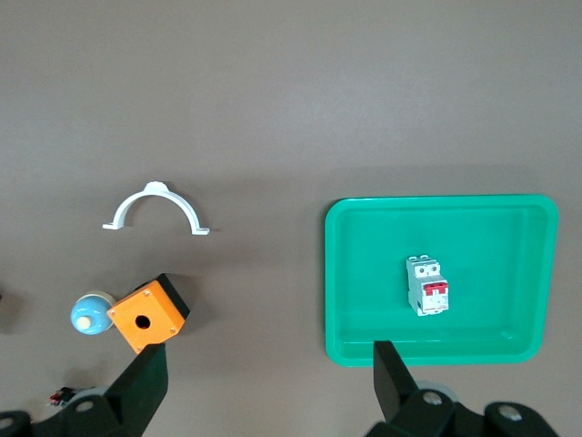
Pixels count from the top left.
Can you tell how far point (125, 260) is from the camera? Answer: approximately 53.7 centimetres
How far away does point (460, 86) sit from the point where this was shot? Answer: approximately 48.3 centimetres
Camera-to-point (80, 366) range? Answer: approximately 57.6 centimetres
